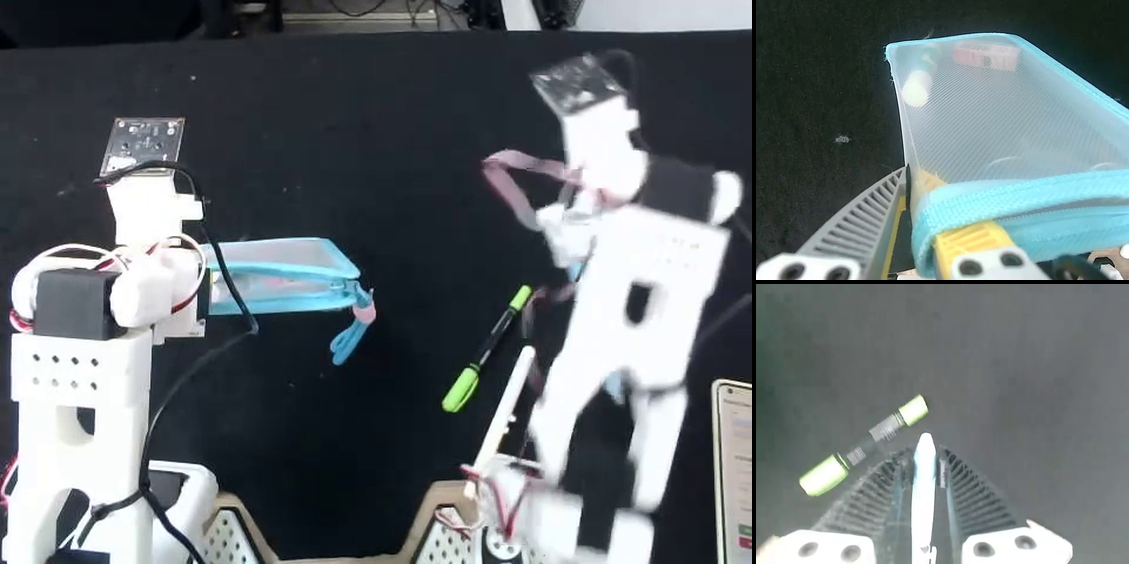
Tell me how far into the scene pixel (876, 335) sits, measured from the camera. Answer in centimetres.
24.8 cm
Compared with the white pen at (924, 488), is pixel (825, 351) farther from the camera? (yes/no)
Yes
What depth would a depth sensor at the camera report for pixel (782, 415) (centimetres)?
24.5 cm
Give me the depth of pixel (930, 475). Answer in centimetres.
12.6 cm
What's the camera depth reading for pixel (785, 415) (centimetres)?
24.6 cm
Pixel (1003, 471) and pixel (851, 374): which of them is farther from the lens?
Pixel (1003, 471)
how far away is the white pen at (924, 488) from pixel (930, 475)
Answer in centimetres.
0.8 cm
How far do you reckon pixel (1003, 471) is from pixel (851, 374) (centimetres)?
19.1 cm
